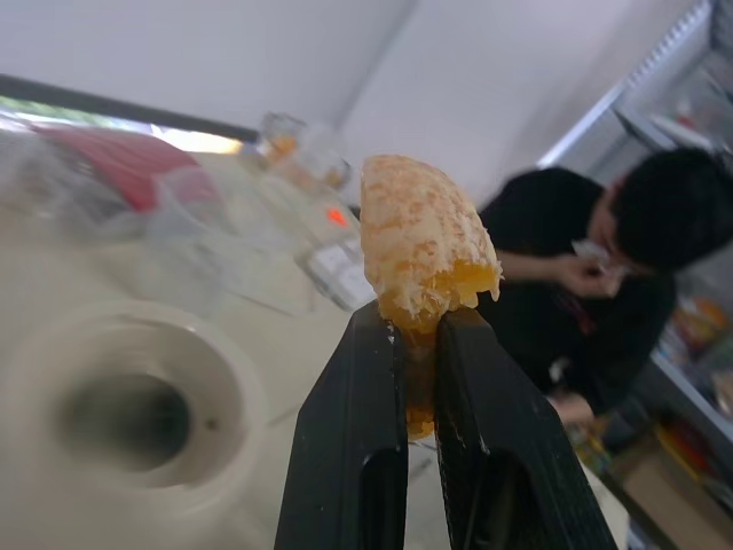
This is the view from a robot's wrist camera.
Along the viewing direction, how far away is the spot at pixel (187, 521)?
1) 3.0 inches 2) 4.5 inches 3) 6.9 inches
3
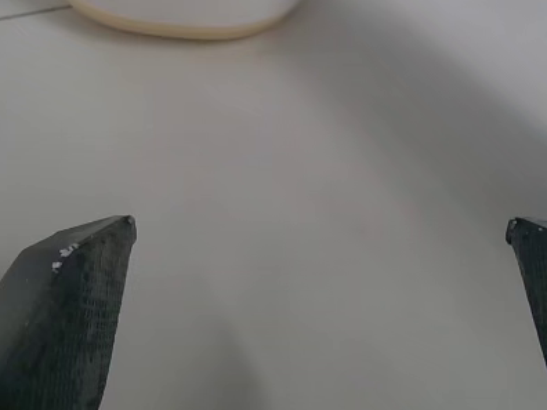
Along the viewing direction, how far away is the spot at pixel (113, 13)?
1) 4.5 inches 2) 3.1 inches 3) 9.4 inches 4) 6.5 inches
3
